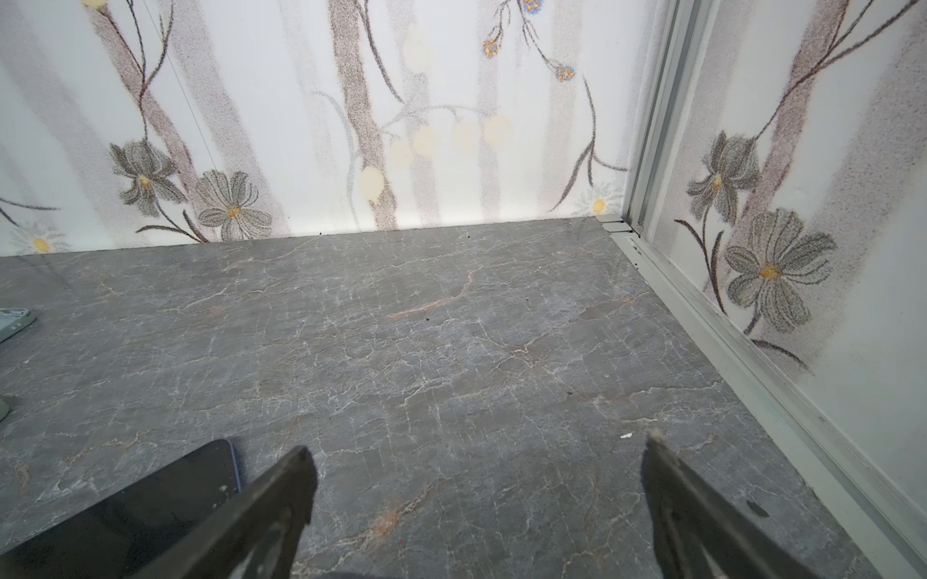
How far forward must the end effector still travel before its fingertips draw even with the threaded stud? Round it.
Not visible.

Locate a black phone with one point.
(x=150, y=505)

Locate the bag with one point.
No bag visible.

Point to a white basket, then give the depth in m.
No white basket visible.

